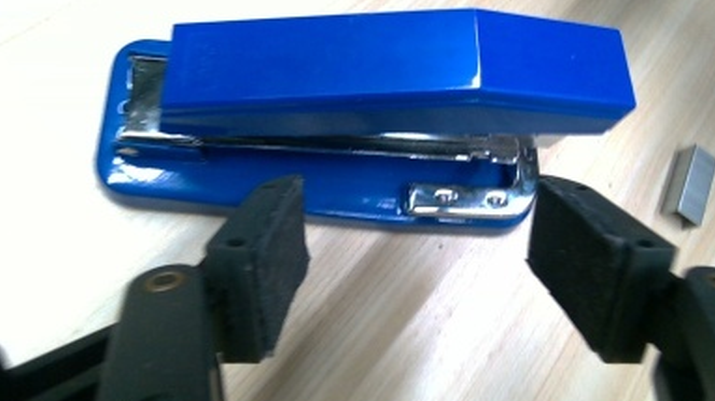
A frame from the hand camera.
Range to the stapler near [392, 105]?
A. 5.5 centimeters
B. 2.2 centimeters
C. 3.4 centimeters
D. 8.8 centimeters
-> D
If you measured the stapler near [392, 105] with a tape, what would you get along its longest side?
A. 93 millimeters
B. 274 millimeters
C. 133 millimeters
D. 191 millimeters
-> C
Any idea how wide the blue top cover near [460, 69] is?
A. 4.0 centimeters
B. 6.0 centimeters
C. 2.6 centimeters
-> C
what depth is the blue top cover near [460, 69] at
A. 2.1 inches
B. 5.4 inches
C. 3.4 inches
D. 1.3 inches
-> C
